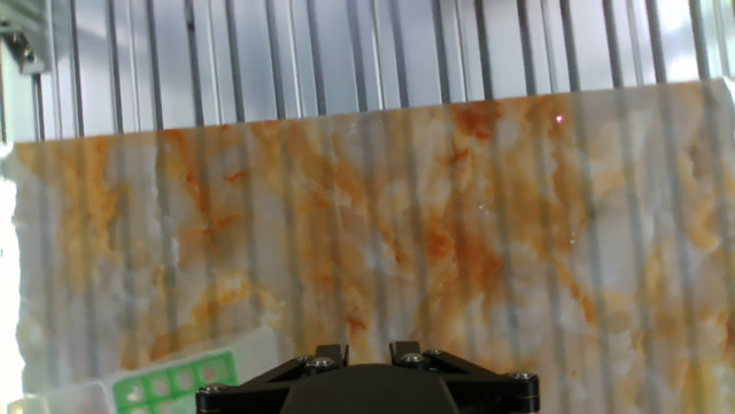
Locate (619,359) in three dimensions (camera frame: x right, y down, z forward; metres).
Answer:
(0.229, 0.133, 0.481)

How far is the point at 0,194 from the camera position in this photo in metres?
0.517

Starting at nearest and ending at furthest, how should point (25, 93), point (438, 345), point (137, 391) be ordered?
point (137, 391) → point (438, 345) → point (25, 93)

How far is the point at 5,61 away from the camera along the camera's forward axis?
1.724 feet

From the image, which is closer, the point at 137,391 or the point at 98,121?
the point at 137,391

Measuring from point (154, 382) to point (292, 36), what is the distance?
33.6 centimetres

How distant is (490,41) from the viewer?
502mm

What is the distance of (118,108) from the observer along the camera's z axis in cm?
51.7

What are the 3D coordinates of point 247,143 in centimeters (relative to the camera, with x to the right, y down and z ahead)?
(-12.2, -7.0, 50.8)

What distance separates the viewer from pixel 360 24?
509 mm

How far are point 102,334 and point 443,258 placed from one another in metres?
0.337

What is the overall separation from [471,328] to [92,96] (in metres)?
0.436

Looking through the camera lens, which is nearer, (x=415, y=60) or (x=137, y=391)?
(x=137, y=391)

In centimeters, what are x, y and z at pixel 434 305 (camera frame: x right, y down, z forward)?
(6.0, 8.6, 49.2)

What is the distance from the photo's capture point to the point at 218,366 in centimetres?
36.9

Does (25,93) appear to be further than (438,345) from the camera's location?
Yes

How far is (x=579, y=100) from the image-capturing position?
0.494m

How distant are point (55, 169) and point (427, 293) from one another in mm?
386

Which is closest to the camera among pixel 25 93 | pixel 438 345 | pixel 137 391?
pixel 137 391

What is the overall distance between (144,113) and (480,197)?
1.116 feet

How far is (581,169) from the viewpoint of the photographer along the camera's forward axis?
0.491m

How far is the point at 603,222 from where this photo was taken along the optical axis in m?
0.488

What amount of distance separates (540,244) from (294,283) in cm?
23.7
